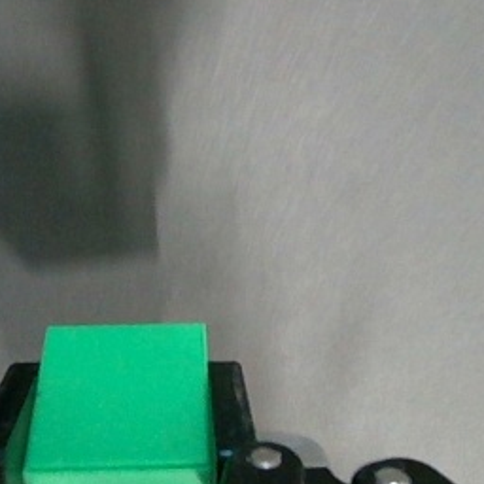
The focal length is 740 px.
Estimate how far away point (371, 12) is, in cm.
16.0
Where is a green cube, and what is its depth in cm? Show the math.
Position in the image: (118, 467)
Edges: (28, 446), (211, 442)
Apparent size = sqrt((211 - 28)^2 + (446 - 442)^2) = 183 px
True size ≈ 3.3 cm
Distance = focal length * true size / apparent size = 740 * 3.3 / 183 = 13.3 cm
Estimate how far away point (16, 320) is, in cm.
20.7
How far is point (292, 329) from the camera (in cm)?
21.8
